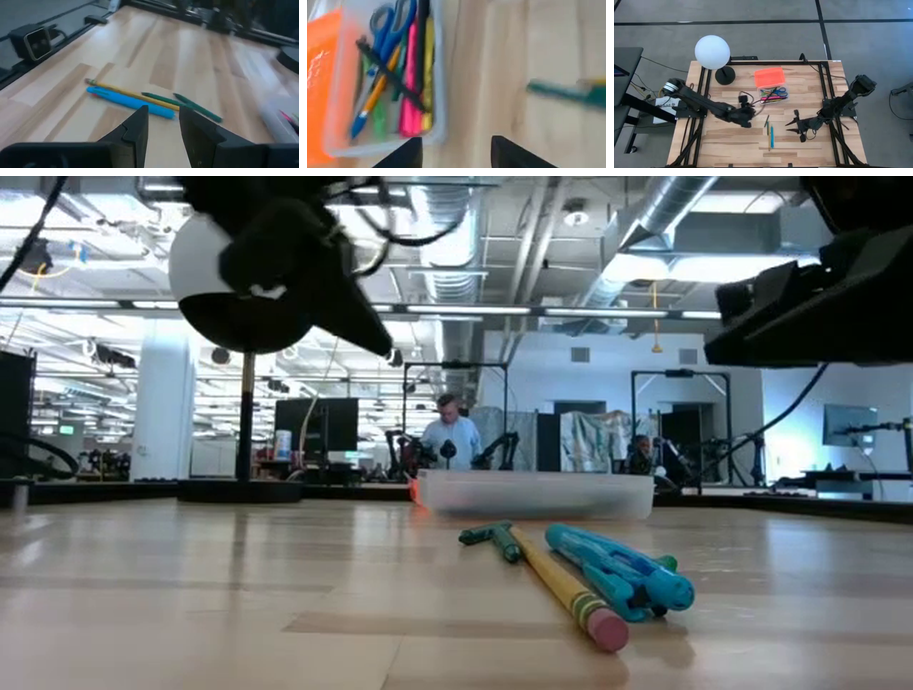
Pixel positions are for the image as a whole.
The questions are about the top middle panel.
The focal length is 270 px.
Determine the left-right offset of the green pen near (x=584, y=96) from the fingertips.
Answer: Just about 111 mm to the right.
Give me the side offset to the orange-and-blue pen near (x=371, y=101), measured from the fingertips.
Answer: About 79 mm to the left.
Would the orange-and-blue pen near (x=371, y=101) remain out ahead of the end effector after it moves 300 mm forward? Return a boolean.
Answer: false
